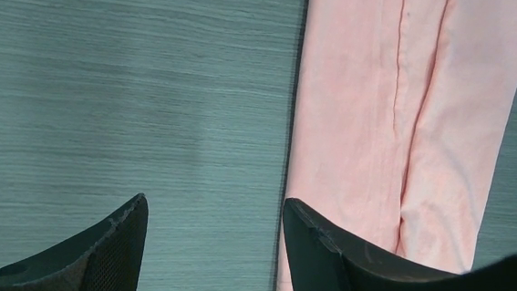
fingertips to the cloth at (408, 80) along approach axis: 18.3 cm
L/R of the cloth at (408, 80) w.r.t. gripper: Right
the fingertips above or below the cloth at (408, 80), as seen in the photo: Below
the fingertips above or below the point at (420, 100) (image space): Below
